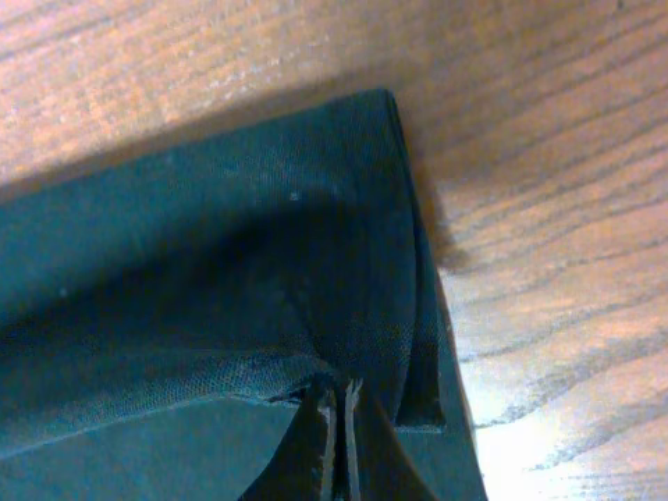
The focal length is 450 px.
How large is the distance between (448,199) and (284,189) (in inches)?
2.10

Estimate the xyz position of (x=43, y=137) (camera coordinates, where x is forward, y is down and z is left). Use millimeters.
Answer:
(170, -43, 109)

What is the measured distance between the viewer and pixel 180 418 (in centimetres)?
18.5

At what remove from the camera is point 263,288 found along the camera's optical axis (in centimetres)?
16.1

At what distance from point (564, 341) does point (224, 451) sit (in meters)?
0.14

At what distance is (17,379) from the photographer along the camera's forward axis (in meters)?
0.19

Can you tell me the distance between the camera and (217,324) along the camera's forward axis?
0.550ft

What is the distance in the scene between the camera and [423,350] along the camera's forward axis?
0.15 m

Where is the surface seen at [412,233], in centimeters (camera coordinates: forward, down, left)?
(14.4, -0.6, -2.5)

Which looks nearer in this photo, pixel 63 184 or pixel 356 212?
pixel 356 212

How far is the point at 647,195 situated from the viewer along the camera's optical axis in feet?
0.42

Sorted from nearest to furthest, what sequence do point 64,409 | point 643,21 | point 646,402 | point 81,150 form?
1. point 643,21
2. point 646,402
3. point 81,150
4. point 64,409

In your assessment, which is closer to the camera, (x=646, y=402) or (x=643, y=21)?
(x=643, y=21)

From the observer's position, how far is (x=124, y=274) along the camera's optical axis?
0.17 metres

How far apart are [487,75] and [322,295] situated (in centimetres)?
8.6

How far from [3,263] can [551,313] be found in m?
0.21

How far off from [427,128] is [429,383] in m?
0.08

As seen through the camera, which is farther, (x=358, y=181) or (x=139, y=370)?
(x=139, y=370)

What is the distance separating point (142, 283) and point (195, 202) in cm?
4.1

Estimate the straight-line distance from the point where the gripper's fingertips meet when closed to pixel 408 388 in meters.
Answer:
0.06

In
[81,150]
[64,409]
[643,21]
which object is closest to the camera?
[643,21]

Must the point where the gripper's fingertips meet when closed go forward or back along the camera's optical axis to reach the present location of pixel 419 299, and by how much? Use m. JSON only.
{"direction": "forward", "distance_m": 0.052}

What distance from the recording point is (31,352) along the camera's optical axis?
191 millimetres

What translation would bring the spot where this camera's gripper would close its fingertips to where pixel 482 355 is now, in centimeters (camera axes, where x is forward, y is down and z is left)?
(5.5, 0.1, -4.8)

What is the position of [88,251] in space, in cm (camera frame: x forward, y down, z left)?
(17.5, 0.0, 9.5)

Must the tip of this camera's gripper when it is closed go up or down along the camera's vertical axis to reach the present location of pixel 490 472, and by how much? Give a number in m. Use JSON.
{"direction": "down", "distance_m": 0.045}

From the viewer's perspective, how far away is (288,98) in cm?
14.5
